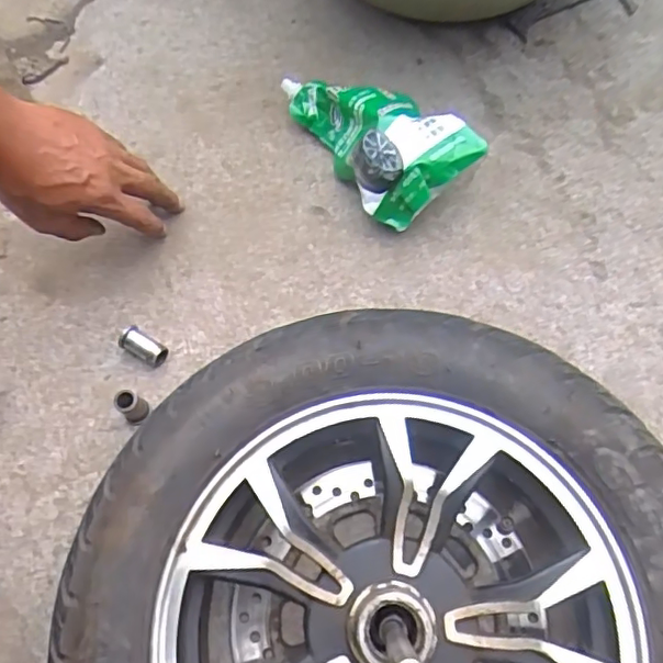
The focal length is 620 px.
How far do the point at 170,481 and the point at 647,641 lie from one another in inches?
11.06

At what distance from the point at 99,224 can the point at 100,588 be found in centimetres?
30.5

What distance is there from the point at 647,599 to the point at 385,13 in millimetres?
560

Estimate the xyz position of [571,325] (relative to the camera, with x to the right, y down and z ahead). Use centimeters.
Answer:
(19.6, -0.5, 50.5)

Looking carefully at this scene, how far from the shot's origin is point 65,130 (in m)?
0.463

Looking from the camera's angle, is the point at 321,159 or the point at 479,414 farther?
the point at 321,159

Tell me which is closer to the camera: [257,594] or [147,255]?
[257,594]

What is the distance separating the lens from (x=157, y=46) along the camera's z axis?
62.8 centimetres

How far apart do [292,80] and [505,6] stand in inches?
8.75

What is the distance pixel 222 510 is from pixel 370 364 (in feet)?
0.419

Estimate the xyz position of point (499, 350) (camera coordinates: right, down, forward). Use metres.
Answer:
(0.108, 0.012, 0.396)

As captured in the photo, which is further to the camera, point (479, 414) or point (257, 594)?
point (257, 594)

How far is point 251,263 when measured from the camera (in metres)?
0.545

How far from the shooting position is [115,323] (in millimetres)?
529

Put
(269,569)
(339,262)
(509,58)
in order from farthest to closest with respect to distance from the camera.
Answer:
(509,58), (339,262), (269,569)

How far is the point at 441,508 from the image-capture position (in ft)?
1.231

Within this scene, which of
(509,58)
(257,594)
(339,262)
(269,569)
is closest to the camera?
(269,569)

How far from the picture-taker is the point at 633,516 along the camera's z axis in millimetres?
351

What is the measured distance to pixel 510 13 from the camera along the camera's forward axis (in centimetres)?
61.6

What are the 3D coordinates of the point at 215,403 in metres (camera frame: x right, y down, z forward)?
(-0.073, 0.046, 0.391)

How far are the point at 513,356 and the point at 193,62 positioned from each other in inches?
18.04

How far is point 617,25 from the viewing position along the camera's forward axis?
0.616 metres

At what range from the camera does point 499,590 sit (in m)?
0.366
